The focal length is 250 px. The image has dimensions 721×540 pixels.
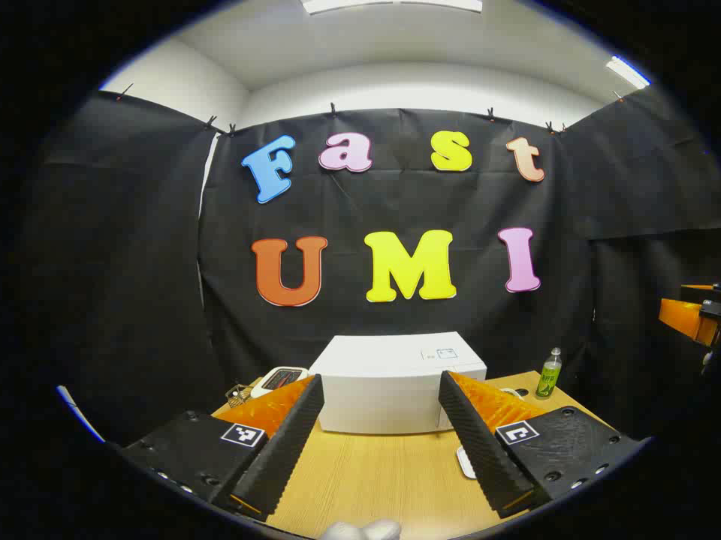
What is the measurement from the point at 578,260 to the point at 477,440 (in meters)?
1.05

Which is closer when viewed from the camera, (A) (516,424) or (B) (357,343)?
(A) (516,424)

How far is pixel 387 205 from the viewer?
887mm

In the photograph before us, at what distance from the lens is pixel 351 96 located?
902 millimetres

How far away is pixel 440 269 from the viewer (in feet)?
2.81

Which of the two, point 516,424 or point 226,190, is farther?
point 226,190

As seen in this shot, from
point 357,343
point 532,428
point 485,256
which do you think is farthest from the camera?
point 485,256

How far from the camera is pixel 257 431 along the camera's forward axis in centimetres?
7.0

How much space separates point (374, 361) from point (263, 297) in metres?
0.57

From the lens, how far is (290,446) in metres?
0.08

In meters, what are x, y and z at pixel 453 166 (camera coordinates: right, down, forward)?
(0.374, -0.493, 0.861)

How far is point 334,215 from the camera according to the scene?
89.7cm

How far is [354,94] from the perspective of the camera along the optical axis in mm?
902

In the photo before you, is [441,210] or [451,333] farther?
[441,210]

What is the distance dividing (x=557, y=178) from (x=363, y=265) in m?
0.98

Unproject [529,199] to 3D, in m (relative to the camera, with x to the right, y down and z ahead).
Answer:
(0.701, -0.345, 0.787)

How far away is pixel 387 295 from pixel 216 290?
2.310 feet

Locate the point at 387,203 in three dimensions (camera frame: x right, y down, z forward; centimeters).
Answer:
(10.2, -29.1, 88.7)

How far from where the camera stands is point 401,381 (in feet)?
1.43

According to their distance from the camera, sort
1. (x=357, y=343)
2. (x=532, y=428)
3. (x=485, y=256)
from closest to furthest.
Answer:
(x=532, y=428) < (x=357, y=343) < (x=485, y=256)

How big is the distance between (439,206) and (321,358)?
0.74 m

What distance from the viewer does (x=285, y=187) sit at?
2.973 ft

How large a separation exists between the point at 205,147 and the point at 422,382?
53.67 inches
